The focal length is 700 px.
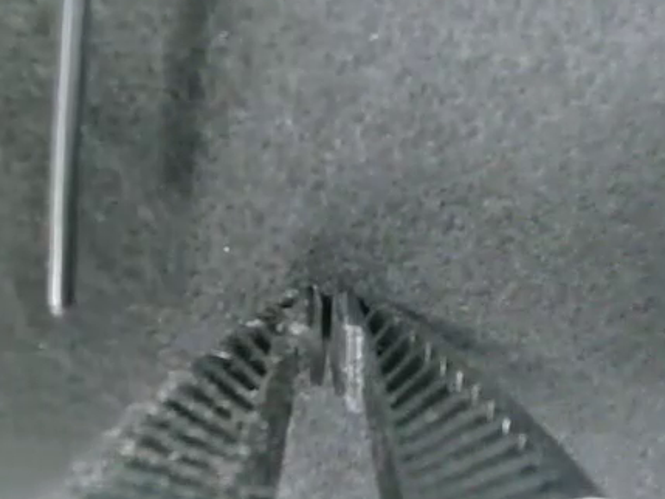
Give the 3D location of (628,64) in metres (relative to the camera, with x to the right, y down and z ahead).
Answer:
(0.040, -0.025, 0.093)

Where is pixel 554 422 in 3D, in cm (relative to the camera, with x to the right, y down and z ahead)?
(3.9, 3.0, 12.3)

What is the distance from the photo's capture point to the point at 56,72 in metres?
0.106

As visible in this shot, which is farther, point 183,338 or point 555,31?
point 183,338

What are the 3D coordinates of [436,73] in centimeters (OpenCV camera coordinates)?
(1.4, -2.5, 9.7)

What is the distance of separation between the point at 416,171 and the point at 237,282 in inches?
1.42

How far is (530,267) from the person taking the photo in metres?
0.107

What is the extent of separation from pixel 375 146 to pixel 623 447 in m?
0.070

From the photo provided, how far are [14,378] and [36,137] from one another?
0.049m

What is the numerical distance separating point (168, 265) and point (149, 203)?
0.011 meters

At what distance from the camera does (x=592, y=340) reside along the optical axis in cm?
11.4

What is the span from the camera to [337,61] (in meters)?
0.098

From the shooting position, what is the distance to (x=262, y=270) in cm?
11.7

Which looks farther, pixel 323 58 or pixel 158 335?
pixel 158 335

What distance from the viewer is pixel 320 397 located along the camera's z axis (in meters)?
0.128

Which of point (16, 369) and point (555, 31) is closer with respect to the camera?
point (555, 31)

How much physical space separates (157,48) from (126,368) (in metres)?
0.056

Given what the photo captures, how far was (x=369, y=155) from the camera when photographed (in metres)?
0.103

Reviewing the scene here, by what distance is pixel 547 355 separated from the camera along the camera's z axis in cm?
11.6

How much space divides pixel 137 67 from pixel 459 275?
5.7cm

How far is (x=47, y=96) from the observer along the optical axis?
0.106 metres
